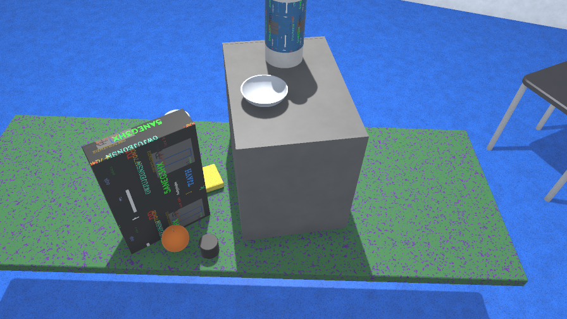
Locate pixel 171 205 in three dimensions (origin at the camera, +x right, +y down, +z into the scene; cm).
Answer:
(-25.1, 10.2, 92.9)

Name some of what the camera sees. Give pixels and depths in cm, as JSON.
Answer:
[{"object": "cylinder", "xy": [209, 245], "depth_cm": 93.4}, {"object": "bowl", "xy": [264, 90], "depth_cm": 87.9}, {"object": "box", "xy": [151, 177], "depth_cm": 83.9}]

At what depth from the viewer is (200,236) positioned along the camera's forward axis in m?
0.996

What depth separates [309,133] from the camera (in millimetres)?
799

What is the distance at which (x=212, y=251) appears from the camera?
938 mm

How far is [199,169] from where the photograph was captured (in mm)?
907

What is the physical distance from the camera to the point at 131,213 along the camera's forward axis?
0.872 m

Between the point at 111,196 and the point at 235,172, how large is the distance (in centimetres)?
38.2

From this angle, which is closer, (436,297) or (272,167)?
(272,167)

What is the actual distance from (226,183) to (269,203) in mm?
245

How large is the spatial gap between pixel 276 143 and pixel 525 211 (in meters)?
1.681

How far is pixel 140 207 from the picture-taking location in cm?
87.5

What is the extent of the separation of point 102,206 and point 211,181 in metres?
0.279

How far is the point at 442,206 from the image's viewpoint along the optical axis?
1079 mm

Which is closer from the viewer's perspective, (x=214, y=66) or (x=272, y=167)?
(x=272, y=167)

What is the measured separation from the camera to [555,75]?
75.98 inches

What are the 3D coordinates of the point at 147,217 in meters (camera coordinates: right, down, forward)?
(-0.298, 0.126, 0.907)

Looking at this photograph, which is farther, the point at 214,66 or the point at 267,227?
the point at 214,66
